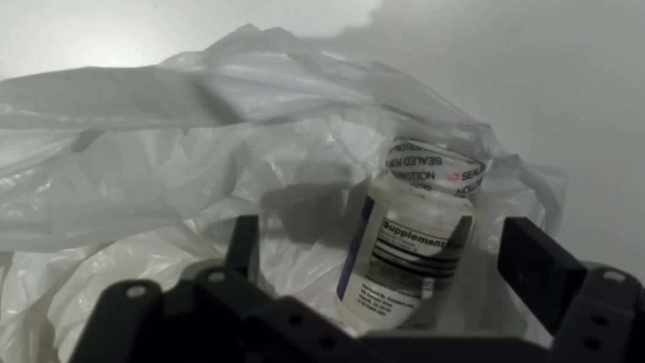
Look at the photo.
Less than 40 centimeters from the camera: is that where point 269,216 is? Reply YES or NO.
YES.
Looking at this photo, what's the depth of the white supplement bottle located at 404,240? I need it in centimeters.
18 centimeters.
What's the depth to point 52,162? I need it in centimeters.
17 centimeters.
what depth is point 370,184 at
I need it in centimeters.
20 centimeters.
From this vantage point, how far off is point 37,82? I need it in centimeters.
15 centimeters.
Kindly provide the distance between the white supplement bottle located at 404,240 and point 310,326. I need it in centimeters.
10 centimeters.
